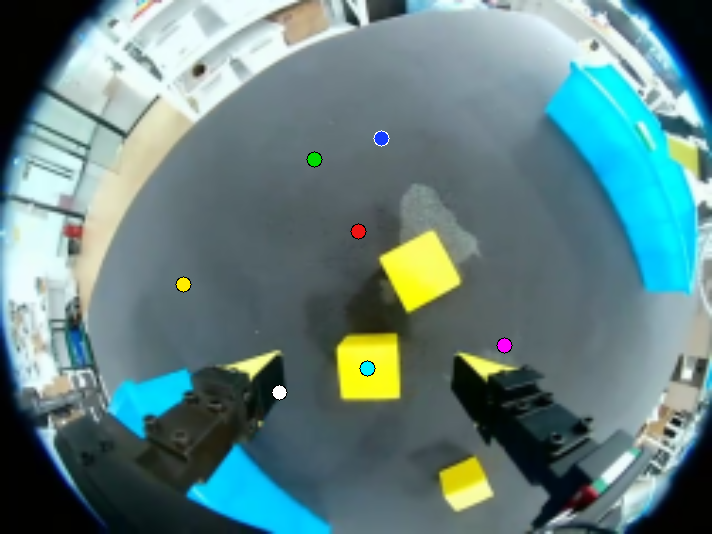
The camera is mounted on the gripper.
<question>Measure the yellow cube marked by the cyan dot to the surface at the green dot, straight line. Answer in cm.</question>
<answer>13.8 cm</answer>
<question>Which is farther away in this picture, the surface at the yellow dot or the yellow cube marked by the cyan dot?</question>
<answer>the surface at the yellow dot</answer>
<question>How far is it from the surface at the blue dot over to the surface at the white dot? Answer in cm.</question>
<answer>17.2 cm</answer>
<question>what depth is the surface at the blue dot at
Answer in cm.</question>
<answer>14.6 cm</answer>
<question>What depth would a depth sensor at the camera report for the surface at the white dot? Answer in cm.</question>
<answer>10.7 cm</answer>
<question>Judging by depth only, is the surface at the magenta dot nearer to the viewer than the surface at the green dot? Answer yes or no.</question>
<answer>yes</answer>
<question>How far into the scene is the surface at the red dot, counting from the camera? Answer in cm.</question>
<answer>14.2 cm</answer>
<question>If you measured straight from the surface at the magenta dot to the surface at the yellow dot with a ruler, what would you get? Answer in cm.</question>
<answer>25.0 cm</answer>
